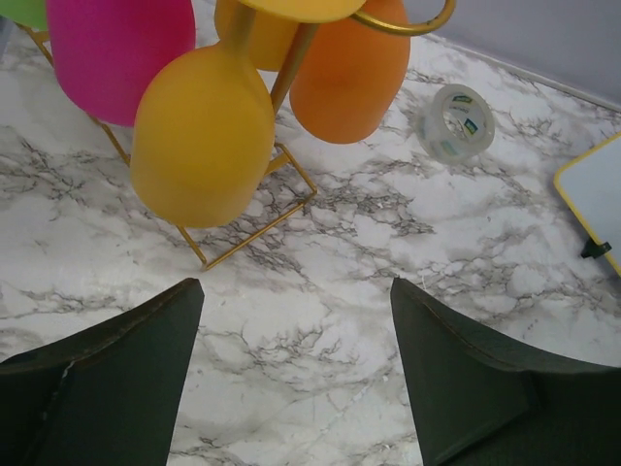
distance camera the spot at x=200, y=241
[A] 95 millimeters
[B] 431 millimeters
[C] 203 millimeters

[B]

Which is at less depth: the spot at x=224, y=384 or the spot at x=530, y=91?
[A] the spot at x=530, y=91
[B] the spot at x=224, y=384

[B]

Checking: how far is the spot at x=163, y=316 from my camera right now?
[A] 110 millimeters
[B] 78 millimeters
[C] 56 millimeters

[A]

Is it more than 750 millimeters from the camera to the spot at x=210, y=31?
[A] No
[B] Yes

[A]

Which sits closer to the camera, the spot at x=143, y=163 or the spot at x=386, y=120, in this frame?
[A] the spot at x=143, y=163
[B] the spot at x=386, y=120

[A]

